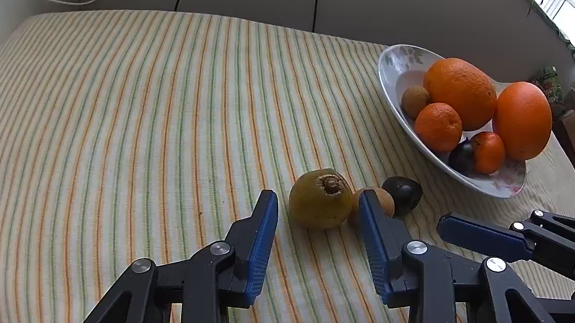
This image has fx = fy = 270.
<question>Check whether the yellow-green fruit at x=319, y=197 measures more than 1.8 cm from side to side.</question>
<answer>Yes</answer>
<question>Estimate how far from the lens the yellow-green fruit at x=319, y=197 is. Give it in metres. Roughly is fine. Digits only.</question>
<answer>0.12</answer>
